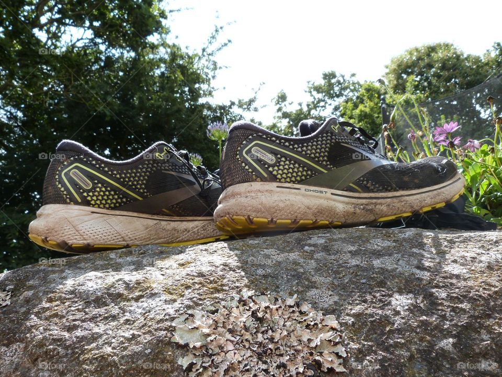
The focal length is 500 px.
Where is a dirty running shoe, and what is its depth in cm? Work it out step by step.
Pixel: (323, 180)
Edges: (220, 178), (463, 183)
Size in pixels = sqrt((463 - 220)**2 + (183 - 178)**2) = 243 px
True size ~ 28.9 cm
Depth = focal length * true size / size in pixels = 500 * 28.9 / 243 = 59.5 cm
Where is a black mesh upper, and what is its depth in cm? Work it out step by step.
Pixel: (329, 158)
Edges: (226, 152), (454, 173)
Size in pixels = sqrt((454 - 226)**2 + (173 - 152)**2) = 229 px
True size ~ 27.8 cm
Depth = focal length * true size / size in pixels = 500 * 27.8 / 229 = 60.7 cm
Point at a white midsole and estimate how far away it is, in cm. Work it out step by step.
Pixel: (327, 201)
Edges: (218, 203), (463, 186)
Size in pixels = sqrt((463 - 218)**2 + (203 - 186)**2) = 246 px
True size ~ 28.7 cm
Depth = focal length * true size / size in pixels = 500 * 28.7 / 246 = 58.3 cm
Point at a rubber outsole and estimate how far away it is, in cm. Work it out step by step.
Pixel: (304, 223)
Edges: (218, 228), (463, 192)
Size in pixels = sqrt((463 - 218)**2 + (228 - 192)**2) = 248 px
True size ~ 28.5 cm
Depth = focal length * true size / size in pixels = 500 * 28.5 / 248 = 57.5 cm
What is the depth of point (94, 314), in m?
0.440
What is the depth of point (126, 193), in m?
0.604
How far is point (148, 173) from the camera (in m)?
0.612
